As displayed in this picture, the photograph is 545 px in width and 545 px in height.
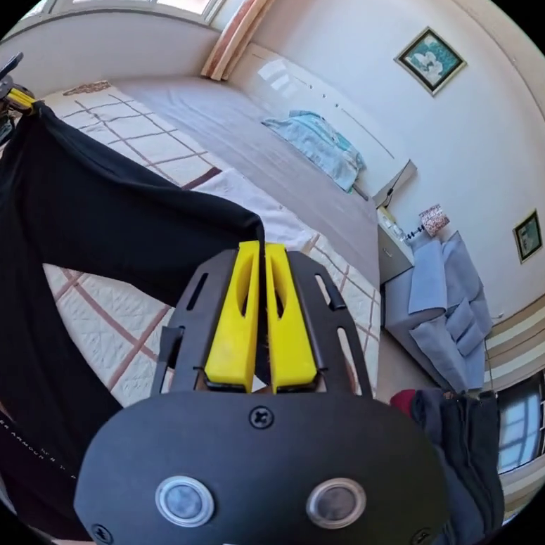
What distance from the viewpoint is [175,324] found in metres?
0.073

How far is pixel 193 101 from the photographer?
866 millimetres

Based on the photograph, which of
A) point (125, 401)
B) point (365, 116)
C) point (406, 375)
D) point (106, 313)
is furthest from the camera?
point (406, 375)

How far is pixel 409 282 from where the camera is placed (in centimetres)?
154.0

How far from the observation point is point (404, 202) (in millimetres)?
1603

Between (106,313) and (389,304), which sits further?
(389,304)

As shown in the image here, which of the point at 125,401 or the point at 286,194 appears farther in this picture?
the point at 286,194

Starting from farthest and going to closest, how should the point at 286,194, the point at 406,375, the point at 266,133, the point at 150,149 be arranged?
the point at 406,375, the point at 266,133, the point at 286,194, the point at 150,149

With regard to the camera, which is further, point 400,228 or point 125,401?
point 400,228

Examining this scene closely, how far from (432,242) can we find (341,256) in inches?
57.50

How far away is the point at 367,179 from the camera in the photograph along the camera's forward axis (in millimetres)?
1592

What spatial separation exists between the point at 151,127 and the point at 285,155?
29.65 inches

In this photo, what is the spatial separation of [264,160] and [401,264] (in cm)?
155.3

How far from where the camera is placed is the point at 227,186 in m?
0.402

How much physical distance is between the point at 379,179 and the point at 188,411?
202.9 centimetres

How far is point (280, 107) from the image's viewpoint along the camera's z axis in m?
1.441

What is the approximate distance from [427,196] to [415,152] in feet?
1.433

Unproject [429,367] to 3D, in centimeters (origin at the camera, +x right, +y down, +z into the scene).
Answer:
(167.2, 99.9, 155.4)

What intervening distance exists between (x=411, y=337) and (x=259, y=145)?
1885mm

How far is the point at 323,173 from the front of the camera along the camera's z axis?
1.251 m

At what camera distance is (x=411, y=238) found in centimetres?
173.2

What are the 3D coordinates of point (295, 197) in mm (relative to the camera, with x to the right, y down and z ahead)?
(102, -332, 840)

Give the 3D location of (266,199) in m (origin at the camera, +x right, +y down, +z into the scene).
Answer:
(-0.012, -0.171, 0.442)
